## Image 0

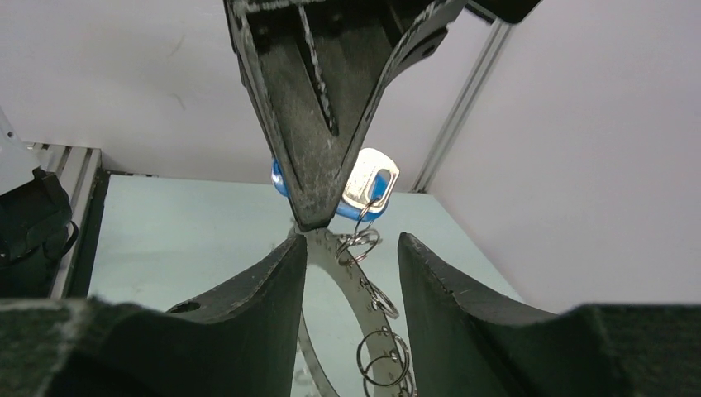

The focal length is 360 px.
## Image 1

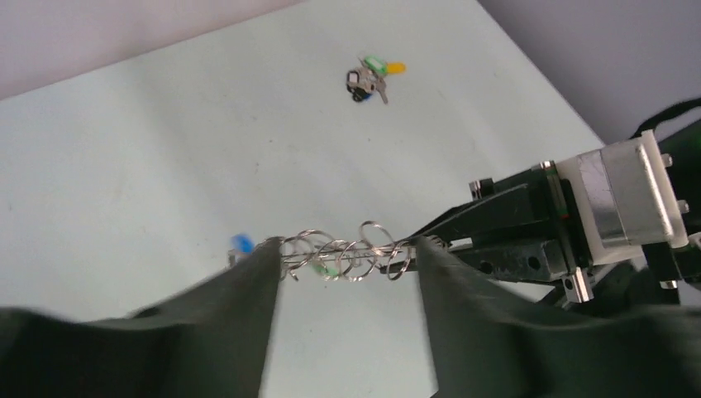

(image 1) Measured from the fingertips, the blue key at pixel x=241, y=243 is 0.41 metres away.
